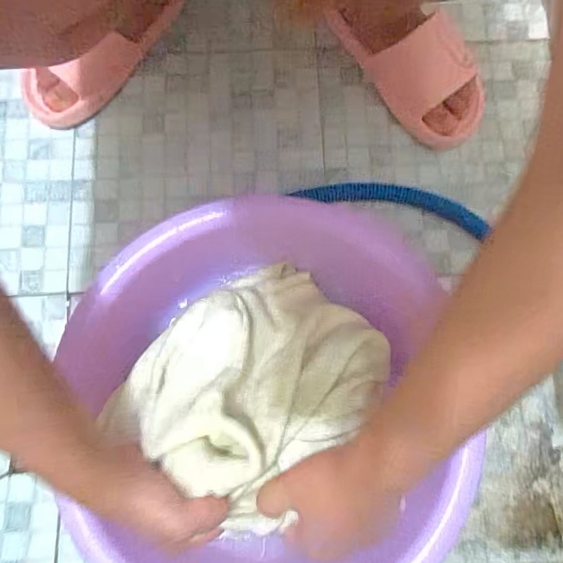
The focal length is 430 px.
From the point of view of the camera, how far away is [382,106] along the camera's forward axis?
21.19 inches

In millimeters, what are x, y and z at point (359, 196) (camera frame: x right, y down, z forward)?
(91, -100, 512)

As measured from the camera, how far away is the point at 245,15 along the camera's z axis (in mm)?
546

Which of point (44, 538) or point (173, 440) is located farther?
point (44, 538)

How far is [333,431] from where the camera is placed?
0.342m

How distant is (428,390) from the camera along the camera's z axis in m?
0.258

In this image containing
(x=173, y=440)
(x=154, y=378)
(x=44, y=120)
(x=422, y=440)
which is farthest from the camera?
(x=44, y=120)

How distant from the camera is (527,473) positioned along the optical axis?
0.455 metres

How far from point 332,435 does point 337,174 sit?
306 mm

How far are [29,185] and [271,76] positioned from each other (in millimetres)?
319

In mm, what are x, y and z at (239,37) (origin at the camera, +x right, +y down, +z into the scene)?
(-53, -307, 545)

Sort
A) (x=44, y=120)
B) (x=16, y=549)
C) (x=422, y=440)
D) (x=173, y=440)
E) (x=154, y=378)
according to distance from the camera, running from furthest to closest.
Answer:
(x=44, y=120)
(x=16, y=549)
(x=154, y=378)
(x=173, y=440)
(x=422, y=440)

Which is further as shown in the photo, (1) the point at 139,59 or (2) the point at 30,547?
(1) the point at 139,59

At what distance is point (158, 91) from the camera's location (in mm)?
537

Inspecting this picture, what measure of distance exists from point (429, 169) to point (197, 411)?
38.5cm

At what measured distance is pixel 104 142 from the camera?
1.716 ft

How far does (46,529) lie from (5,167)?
405 millimetres

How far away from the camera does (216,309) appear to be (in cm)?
39.4

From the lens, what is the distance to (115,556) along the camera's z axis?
34.7cm

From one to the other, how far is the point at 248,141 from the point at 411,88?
0.209m

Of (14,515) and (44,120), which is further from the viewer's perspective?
(44,120)

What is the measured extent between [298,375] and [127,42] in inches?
17.60

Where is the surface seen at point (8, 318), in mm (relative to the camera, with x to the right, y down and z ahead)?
(-167, 23, 265)
